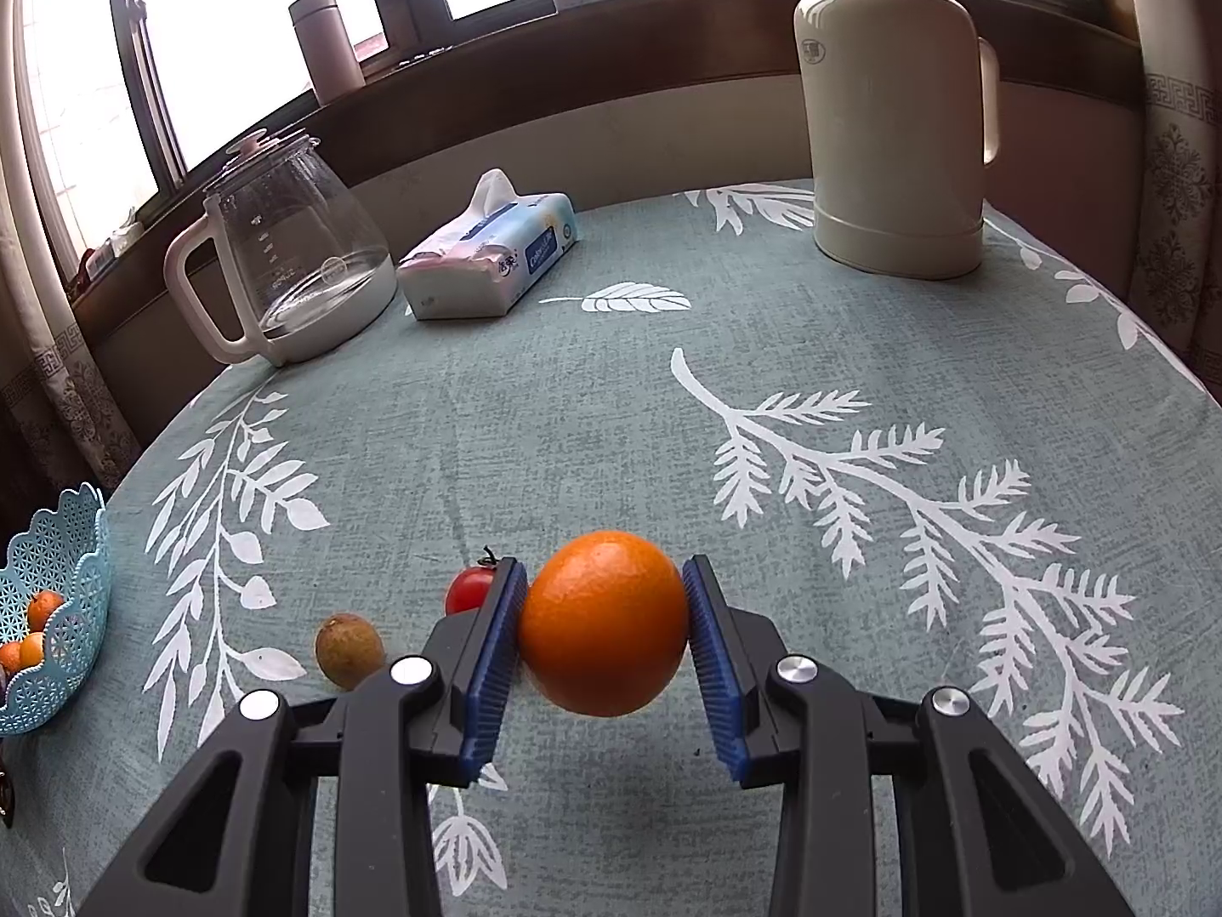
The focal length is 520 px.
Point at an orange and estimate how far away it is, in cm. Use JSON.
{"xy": [606, 611], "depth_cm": 9.8}
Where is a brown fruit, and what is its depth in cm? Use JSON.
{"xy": [351, 649], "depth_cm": 14.9}
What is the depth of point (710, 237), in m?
0.37
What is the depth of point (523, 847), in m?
0.11
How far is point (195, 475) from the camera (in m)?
0.29
